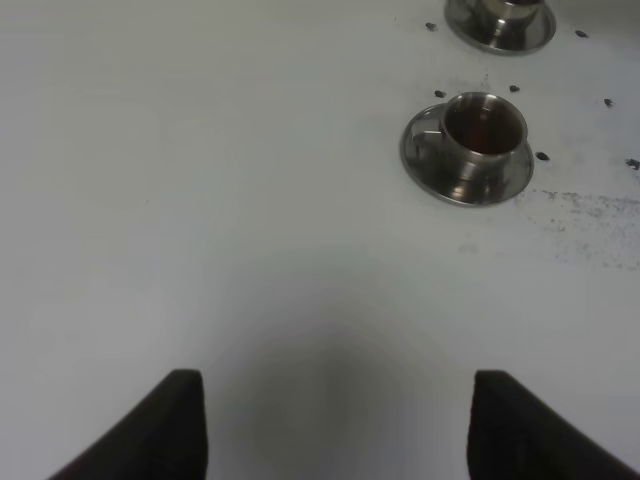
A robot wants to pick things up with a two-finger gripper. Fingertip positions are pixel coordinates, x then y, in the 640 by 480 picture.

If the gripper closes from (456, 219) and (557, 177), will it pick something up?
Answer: No

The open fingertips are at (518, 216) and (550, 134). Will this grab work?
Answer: No

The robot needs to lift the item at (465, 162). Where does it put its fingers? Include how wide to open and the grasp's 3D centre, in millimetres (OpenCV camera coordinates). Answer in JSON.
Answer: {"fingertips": [[418, 108], [538, 148]], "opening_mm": 88, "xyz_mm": [108, -82, 431]}

